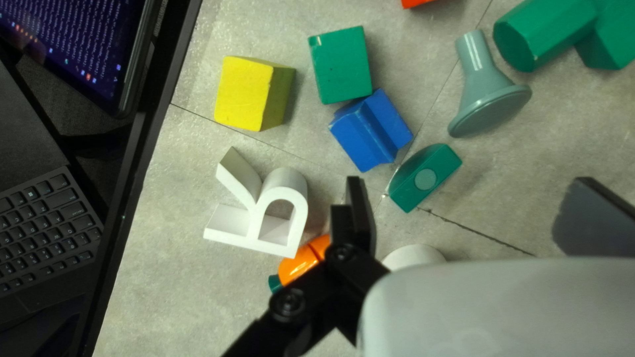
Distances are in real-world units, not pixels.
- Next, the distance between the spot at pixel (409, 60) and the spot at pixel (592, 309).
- 203 mm
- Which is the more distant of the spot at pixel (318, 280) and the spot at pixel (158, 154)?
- the spot at pixel (158, 154)
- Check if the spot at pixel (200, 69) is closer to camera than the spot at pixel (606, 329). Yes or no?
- no
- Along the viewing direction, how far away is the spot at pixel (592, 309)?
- 69 mm
